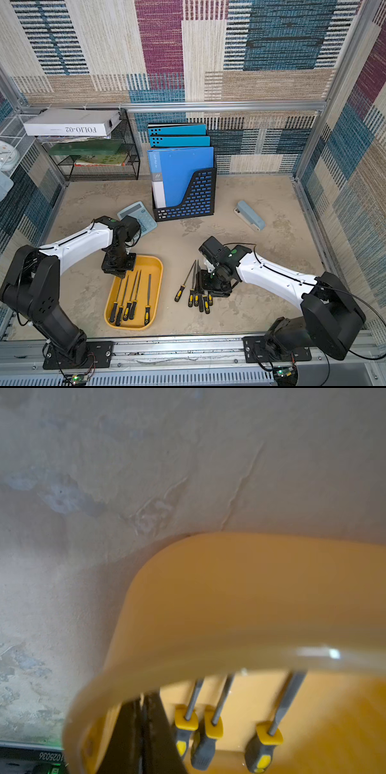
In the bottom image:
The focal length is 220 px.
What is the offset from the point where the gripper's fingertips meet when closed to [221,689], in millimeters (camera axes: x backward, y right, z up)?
(-57, 38, -19)

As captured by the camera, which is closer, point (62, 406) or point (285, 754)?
point (62, 406)

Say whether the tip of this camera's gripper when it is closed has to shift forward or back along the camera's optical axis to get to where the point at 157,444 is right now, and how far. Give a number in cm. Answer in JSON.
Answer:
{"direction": "back", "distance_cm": 1.9}

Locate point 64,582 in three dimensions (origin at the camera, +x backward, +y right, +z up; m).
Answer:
(-0.101, -0.067, -0.001)

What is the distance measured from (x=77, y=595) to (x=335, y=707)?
0.562 ft

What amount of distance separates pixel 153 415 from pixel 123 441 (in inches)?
0.51

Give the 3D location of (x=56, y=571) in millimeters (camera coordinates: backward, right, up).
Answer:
(-97, -69, 4)

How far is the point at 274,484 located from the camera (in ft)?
0.290

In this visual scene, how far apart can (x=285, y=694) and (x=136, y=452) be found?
6.23 inches

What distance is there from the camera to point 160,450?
0.076 metres

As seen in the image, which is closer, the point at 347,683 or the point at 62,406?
the point at 62,406

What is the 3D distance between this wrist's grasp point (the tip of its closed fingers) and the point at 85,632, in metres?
0.056

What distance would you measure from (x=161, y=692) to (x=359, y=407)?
0.529 ft

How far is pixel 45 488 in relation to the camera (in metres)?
0.077

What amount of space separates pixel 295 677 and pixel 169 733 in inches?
4.07

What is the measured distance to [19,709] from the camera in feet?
0.557

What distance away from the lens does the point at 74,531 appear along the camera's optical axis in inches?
3.45

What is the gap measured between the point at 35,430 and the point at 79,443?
0.016m

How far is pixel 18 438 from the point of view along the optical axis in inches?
2.61

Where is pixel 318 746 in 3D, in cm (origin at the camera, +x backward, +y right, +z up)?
(-17.5, 8.4, -10.8)

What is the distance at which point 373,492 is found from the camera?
9.5cm

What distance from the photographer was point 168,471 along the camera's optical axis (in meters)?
0.080

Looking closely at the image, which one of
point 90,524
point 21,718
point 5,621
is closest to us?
point 90,524

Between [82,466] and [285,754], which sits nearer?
[82,466]

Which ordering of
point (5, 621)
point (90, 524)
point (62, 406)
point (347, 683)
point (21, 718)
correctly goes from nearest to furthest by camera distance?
point (62, 406) < point (90, 524) < point (5, 621) < point (347, 683) < point (21, 718)

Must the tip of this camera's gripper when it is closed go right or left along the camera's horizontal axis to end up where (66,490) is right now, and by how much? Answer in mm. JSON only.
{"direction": "left", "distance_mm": 30}

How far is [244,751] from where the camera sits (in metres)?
0.209
